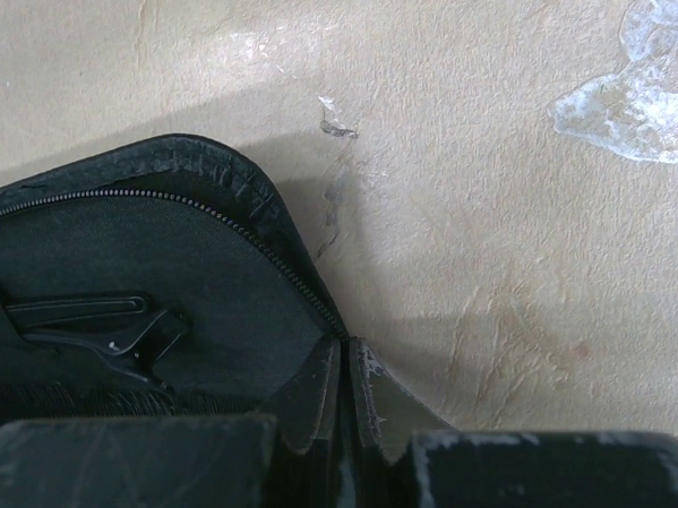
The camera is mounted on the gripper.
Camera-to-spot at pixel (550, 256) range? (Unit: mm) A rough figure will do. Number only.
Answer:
131
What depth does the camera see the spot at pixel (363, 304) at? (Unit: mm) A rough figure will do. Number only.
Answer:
155
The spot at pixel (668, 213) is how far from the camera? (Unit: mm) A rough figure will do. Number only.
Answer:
118
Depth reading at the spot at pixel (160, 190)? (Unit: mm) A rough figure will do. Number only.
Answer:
150
